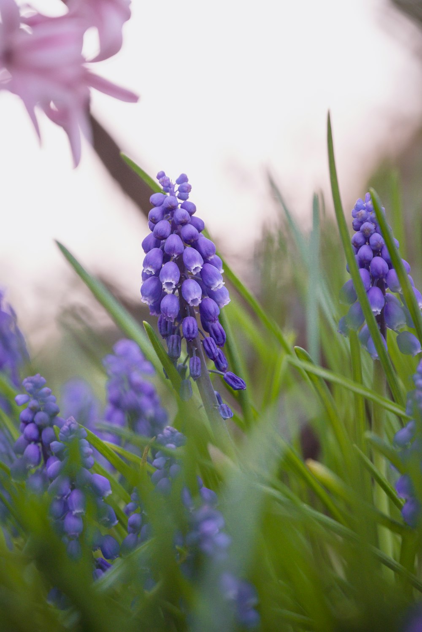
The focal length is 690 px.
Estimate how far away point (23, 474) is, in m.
0.159
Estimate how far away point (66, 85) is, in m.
0.182
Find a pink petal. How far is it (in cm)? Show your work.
Location: (110, 88)
Edge pixels: (86, 76), (137, 100)
Apparent size = √((137 - 86)² + (100 - 76)²) = 56 px
True size ≈ 1.5 cm
Depth = focal length × true size / apparent size = 690 × 1.5 / 56 = 18.5 cm
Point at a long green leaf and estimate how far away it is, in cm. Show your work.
Location: (358, 278)
Edge pixels: (330, 121), (398, 402)
Apparent size = √((398 - 330)² + (402 - 121)²) = 289 px
True size ≈ 6.2 cm
Depth = focal length × true size / apparent size = 690 × 6.2 / 289 = 14.8 cm
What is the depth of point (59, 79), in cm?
18.1
